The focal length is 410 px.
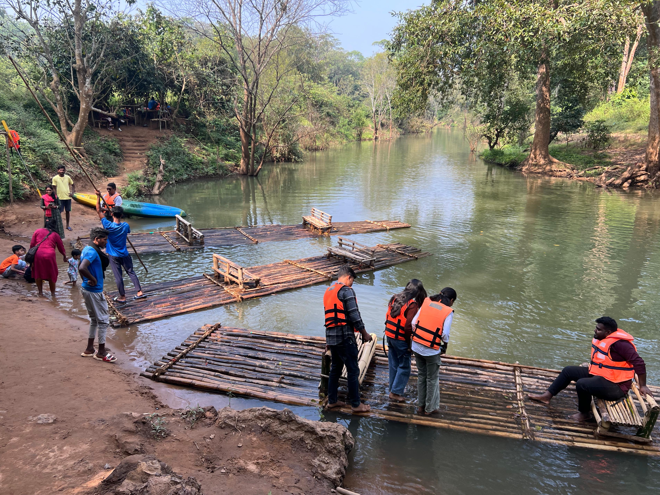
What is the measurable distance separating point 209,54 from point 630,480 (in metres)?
29.3

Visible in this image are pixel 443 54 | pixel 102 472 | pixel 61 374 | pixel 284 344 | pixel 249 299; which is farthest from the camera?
pixel 443 54

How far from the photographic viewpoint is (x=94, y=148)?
20.4 metres

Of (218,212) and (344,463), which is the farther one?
(218,212)

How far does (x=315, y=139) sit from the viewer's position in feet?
133

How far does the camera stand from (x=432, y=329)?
465cm

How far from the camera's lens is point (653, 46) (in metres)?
18.2

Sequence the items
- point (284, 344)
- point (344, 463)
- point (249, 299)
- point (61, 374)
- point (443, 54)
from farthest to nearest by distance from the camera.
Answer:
point (443, 54), point (249, 299), point (284, 344), point (61, 374), point (344, 463)

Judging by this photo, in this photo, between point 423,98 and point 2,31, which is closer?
point 423,98

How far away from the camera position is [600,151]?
27.0 meters

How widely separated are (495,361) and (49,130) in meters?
21.1

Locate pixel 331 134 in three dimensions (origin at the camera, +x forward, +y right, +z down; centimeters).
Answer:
(4919, 19, -1376)

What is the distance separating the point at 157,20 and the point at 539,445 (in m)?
25.8

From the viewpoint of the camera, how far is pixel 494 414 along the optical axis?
16.3ft

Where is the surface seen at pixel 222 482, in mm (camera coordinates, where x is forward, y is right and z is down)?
(3377, -894, 1945)

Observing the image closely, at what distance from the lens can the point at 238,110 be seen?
28.3 m

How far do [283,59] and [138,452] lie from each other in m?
35.4

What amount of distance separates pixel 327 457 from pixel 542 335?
5.16 metres

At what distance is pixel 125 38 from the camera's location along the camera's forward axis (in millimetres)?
21688

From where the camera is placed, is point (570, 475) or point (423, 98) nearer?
point (570, 475)

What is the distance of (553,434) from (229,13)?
22843 mm

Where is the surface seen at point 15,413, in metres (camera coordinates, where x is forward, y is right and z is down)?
(4.10, -3.22, 1.69)

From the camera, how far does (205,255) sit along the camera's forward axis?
11.1 m
